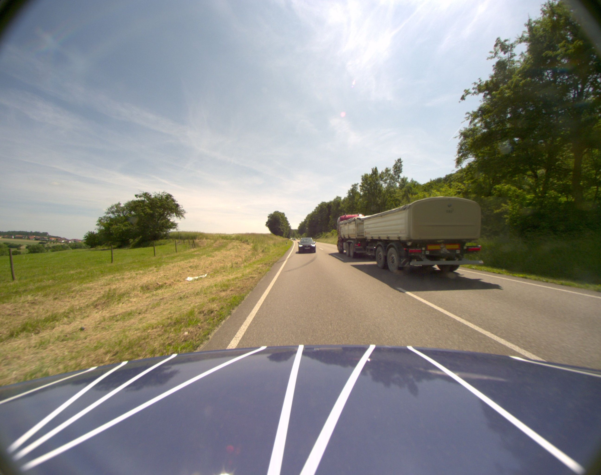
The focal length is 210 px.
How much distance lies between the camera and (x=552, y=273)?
8.56 metres

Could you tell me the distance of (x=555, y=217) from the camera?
186 inches

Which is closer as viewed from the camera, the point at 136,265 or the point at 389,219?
the point at 389,219

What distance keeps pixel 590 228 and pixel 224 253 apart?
80.4ft

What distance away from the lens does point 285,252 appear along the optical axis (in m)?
21.9

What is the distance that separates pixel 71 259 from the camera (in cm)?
1989

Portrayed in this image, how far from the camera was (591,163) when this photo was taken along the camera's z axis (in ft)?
34.5

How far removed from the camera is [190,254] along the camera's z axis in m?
20.6

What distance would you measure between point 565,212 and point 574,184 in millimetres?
11537

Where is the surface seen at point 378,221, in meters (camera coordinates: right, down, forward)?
(3.47, -0.81, 9.52)

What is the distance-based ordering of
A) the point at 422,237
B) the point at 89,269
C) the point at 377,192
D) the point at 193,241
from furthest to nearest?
the point at 377,192, the point at 193,241, the point at 89,269, the point at 422,237

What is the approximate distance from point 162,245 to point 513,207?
135ft

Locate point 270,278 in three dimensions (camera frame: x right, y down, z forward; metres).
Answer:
(-1.31, 1.61, 8.91)

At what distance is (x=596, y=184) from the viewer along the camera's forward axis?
11569mm

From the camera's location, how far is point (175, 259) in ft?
53.5

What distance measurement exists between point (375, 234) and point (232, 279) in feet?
25.3

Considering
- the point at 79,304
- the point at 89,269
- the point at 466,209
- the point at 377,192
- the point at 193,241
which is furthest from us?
the point at 377,192

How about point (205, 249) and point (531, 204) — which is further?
point (205, 249)

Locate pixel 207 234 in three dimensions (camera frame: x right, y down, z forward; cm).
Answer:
(-1522, -92, 3420)

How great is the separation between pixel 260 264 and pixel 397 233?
331 inches

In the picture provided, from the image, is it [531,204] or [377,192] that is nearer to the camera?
[531,204]

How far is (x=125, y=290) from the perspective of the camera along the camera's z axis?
8509mm

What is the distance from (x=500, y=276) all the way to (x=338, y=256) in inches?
464
